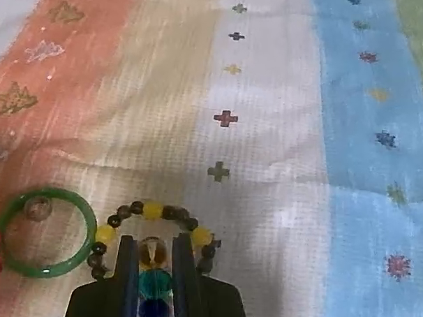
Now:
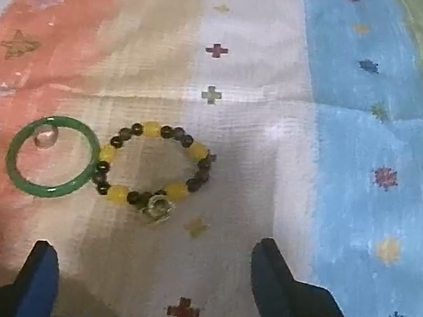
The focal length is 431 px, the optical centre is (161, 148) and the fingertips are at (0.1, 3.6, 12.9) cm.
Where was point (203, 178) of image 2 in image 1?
[205, 268]
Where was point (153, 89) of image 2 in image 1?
[156, 160]
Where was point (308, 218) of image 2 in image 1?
[316, 314]
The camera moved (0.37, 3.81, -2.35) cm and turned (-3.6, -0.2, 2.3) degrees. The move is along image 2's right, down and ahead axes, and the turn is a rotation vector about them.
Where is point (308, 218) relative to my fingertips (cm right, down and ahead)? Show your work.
Match in image 1: (316, 314)
Lens distortion: too large to triangulate
Estimated depth ≈ 27.4 cm
Right of the camera ≈ 9.9 cm
Down from the camera ≈ 4.6 cm
From the fingertips = (right, down, depth) - fingertips = (9.9, 4.6, 27.4) - (0.1, 3.6, 12.9) = (9.8, 1.0, 14.5) cm
If I closed now, would that point be between the fingertips? no
